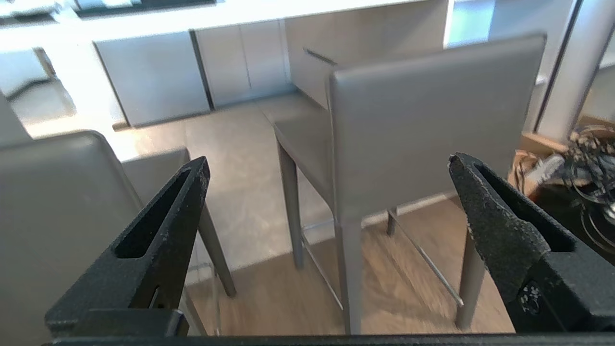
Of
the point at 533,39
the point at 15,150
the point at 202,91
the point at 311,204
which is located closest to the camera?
the point at 15,150

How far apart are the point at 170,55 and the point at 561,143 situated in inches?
96.92

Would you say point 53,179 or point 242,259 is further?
point 242,259

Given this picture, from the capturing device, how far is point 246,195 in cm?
156.9

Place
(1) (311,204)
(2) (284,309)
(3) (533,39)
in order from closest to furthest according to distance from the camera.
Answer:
(3) (533,39)
(2) (284,309)
(1) (311,204)

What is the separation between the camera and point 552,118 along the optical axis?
53.10 inches

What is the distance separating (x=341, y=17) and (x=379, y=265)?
1257mm

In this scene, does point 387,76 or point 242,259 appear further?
point 242,259

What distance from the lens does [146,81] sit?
7.523ft

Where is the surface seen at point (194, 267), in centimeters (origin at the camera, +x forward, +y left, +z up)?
(115.5, 44.0, -36.0)

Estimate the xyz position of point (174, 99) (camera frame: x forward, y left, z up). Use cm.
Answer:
(242.5, 108.2, 58.0)

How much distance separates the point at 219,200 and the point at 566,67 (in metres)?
1.637

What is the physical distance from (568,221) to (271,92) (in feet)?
7.642

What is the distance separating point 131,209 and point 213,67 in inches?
95.91

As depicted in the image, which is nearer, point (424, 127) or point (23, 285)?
point (23, 285)

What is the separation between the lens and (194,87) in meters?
2.444

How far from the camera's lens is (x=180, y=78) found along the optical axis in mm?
2375

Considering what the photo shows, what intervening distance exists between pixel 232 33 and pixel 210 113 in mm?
668

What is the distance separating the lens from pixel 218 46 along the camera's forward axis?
96.55 inches

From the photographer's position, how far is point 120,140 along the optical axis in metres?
2.284

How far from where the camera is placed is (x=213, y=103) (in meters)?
2.643

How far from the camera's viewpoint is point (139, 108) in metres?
2.356

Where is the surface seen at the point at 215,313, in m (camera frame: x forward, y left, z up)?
(1.011, 0.316, -0.467)
